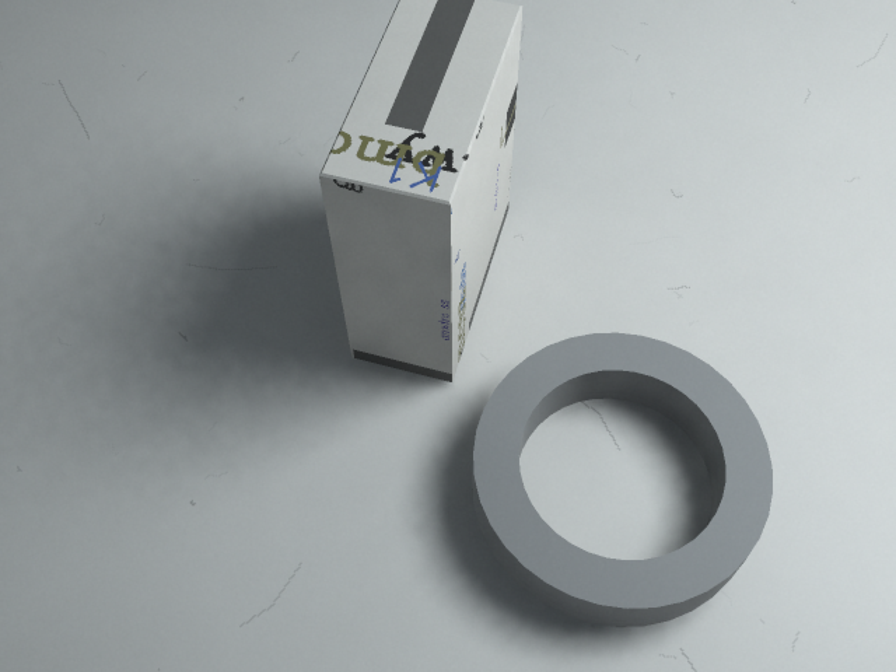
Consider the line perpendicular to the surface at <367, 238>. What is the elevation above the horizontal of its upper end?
0 degrees

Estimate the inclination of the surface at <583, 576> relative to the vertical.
90 degrees

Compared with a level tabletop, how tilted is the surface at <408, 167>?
0 degrees

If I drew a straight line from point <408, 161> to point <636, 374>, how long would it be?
5.2 inches

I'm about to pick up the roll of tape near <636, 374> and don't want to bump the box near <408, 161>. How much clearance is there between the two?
0.9 inches

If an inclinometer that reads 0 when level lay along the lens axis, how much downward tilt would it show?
59 degrees

